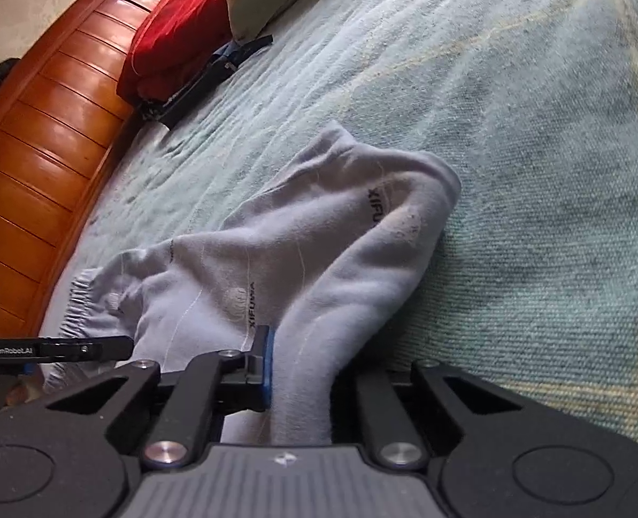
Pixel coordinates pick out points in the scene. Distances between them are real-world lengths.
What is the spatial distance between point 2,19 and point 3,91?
37.2 centimetres

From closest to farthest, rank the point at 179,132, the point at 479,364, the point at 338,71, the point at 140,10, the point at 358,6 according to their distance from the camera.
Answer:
1. the point at 479,364
2. the point at 338,71
3. the point at 358,6
4. the point at 179,132
5. the point at 140,10

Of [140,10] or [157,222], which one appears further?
[140,10]

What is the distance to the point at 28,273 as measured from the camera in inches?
37.61

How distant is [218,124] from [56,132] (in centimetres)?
99.3

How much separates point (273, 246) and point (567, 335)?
112 millimetres

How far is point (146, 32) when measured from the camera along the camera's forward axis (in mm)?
904

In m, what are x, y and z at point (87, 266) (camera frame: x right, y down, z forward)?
(-0.417, 0.016, 0.637)

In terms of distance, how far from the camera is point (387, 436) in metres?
0.063

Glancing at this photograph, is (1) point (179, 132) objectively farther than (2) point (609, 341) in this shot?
Yes

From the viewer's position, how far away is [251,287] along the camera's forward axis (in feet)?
0.542

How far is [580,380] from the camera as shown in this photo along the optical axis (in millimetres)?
73

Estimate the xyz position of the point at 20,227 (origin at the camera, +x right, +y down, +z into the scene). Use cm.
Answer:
(-89.4, -8.7, 95.1)

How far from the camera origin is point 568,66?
0.111 meters

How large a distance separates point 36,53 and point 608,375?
5.283 feet

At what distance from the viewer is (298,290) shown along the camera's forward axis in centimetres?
14.6

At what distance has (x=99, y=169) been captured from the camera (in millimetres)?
1129

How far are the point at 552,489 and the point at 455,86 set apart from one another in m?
0.156

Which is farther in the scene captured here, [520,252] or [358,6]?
[358,6]

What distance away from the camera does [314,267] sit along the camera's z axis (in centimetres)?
14.2

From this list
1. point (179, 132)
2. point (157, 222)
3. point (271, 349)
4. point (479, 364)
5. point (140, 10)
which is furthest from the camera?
point (140, 10)

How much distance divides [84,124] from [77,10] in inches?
21.12

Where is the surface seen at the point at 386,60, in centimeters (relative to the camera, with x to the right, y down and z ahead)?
(4.1, -11.5, 20.9)
